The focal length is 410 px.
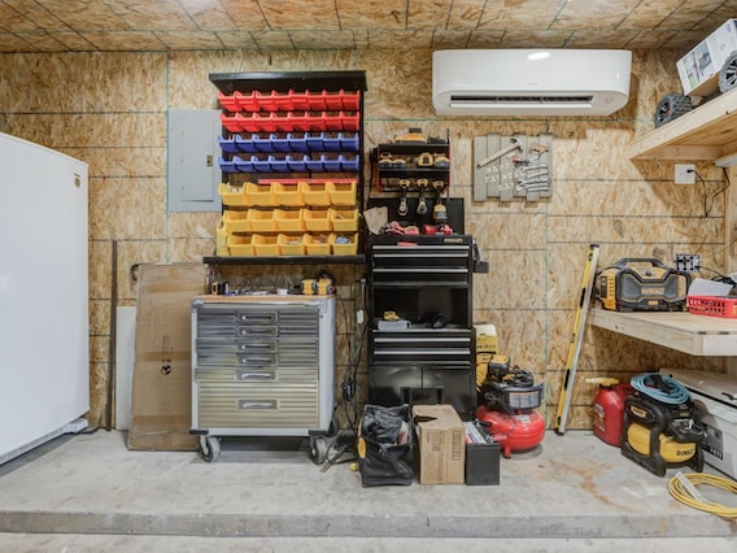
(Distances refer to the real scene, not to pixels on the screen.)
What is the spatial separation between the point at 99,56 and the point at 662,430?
472cm

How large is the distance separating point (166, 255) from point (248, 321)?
1134 millimetres

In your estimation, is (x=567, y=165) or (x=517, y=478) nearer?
(x=517, y=478)

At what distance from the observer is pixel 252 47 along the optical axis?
3151 millimetres

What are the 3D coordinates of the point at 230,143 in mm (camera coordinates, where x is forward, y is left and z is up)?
(2985, 986, 952)

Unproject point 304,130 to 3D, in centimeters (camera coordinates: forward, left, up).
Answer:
(309, 48, 109)

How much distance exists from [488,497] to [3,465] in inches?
118

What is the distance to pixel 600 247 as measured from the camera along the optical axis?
3067 millimetres

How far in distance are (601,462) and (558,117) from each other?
2.46 meters

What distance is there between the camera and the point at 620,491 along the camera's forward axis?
2.22 m

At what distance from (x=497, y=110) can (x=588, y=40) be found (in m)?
0.83

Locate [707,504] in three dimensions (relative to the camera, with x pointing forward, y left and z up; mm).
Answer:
(2040, -1743, -1170)

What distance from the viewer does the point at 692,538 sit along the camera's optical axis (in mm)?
1991

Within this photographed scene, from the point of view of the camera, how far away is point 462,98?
2.93 meters

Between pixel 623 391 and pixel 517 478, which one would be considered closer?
pixel 517 478

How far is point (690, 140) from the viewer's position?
9.37 ft

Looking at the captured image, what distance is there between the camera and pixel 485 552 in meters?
1.93

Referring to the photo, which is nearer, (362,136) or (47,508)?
(47,508)

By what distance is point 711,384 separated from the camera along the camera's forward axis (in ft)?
8.19

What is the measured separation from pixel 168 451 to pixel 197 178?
6.47ft

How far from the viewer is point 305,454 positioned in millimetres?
2729
